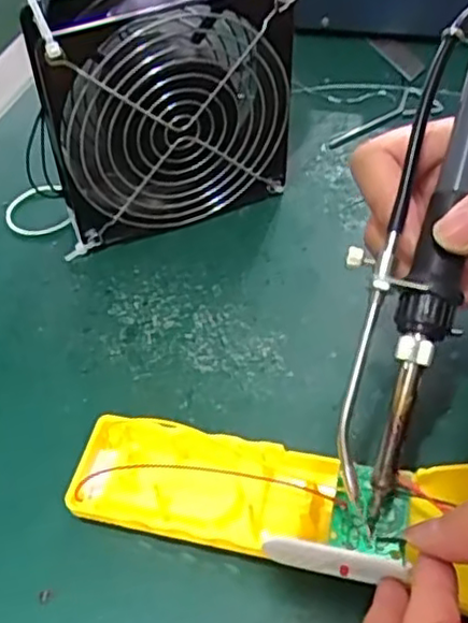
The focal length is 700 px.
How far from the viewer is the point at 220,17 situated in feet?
1.026

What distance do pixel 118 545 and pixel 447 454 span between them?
0.460ft

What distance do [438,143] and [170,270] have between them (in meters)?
0.152

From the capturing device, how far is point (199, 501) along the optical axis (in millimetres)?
272

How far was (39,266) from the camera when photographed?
0.370 m

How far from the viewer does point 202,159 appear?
360 millimetres

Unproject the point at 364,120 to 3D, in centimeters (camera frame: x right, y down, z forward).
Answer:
(8.0, -11.8, 44.0)

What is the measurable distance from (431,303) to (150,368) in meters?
0.138

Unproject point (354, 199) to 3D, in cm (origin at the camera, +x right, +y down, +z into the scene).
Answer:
(6.7, -6.3, 39.6)

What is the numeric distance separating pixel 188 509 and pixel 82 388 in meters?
0.083

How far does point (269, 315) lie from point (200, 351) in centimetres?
3.9

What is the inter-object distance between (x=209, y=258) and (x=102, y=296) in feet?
0.197

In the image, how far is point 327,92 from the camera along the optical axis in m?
0.462

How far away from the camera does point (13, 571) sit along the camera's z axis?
0.875 feet

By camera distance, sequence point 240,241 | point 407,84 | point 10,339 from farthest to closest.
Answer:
1. point 407,84
2. point 240,241
3. point 10,339

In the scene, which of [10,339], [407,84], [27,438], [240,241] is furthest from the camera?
[407,84]

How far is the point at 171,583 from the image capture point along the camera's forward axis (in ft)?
0.864

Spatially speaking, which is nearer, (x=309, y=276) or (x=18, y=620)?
(x=18, y=620)

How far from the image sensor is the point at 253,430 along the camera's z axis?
1.008 feet

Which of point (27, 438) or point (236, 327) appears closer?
point (27, 438)

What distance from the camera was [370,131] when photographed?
436 mm

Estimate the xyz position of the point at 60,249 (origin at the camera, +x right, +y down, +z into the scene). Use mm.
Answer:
(-94, -34, 375)
